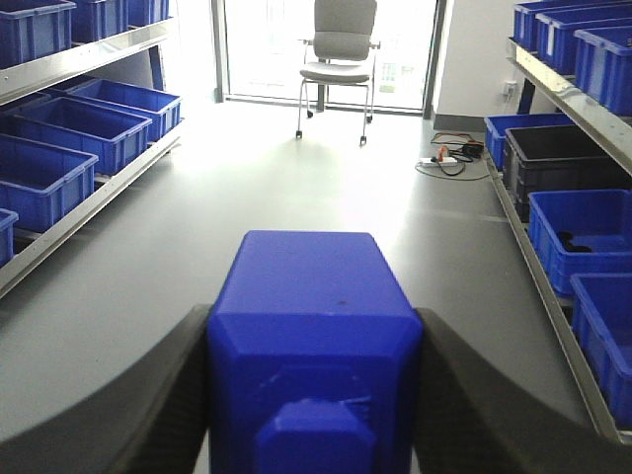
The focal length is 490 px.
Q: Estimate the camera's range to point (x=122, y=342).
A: 152.5 centimeters
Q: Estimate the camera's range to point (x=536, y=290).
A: 180.4 centimeters
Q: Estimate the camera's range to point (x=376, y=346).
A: 9.8 centimeters
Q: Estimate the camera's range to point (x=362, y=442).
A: 8.8 centimeters
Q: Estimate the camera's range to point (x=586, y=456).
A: 6.8 centimeters
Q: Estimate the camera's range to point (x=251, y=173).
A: 272.5 centimeters
